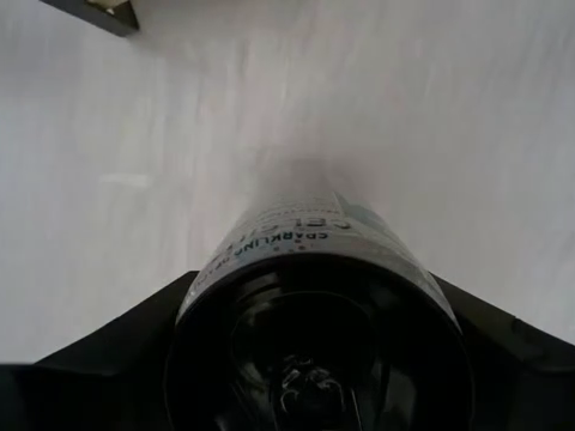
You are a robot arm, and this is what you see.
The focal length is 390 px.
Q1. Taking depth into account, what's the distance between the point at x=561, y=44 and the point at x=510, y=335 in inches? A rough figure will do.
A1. 8 in

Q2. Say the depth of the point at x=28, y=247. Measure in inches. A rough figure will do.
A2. 9 in

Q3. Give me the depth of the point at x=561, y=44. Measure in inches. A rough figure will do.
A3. 8 in

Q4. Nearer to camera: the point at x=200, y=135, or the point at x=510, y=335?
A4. the point at x=510, y=335

